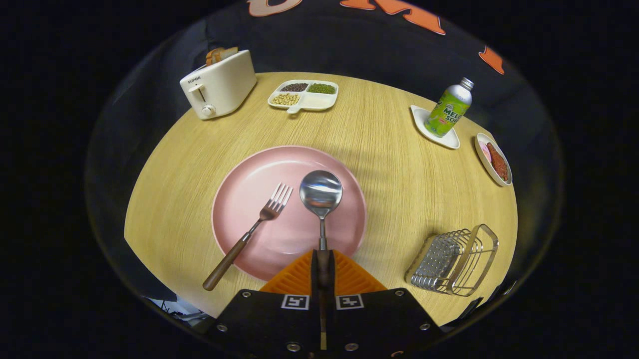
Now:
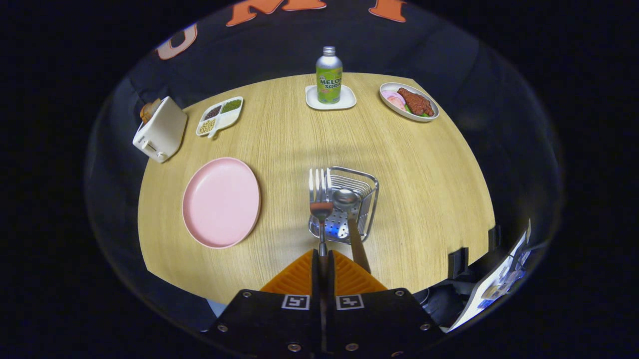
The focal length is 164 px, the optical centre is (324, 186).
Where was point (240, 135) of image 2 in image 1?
[333, 128]
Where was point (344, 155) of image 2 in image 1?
[448, 201]
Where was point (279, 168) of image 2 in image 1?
[385, 191]
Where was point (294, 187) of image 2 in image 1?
[396, 224]
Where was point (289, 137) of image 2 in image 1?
[398, 158]
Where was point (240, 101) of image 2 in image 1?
[335, 89]
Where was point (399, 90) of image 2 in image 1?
[488, 145]
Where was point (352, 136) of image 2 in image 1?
[455, 182]
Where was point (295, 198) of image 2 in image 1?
[393, 238]
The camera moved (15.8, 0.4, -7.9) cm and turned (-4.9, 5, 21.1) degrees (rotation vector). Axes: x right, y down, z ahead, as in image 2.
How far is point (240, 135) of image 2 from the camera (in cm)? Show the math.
In image 1: (333, 128)
Lens distortion: too large to triangulate
Depth by eye ≈ 36.8 cm
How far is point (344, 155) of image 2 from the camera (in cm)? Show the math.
In image 1: (448, 201)
Lens distortion: too large to triangulate
Depth by eye ≈ 33.6 cm
